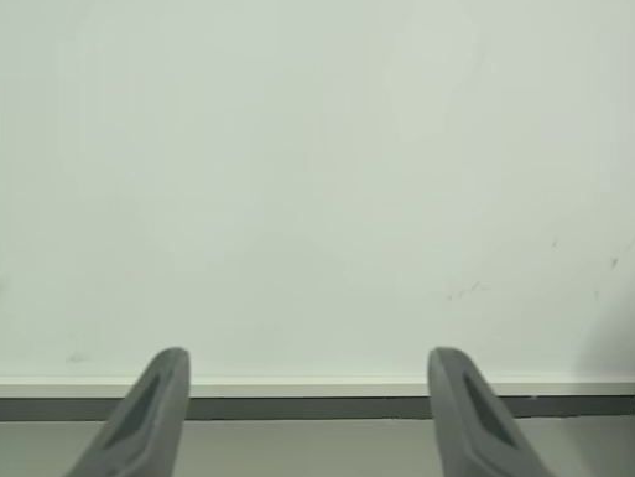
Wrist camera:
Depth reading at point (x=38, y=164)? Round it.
About 25 in.

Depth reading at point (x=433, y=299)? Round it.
About 29 in.

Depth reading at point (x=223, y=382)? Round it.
About 29 in.

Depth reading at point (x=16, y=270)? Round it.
About 26 in.

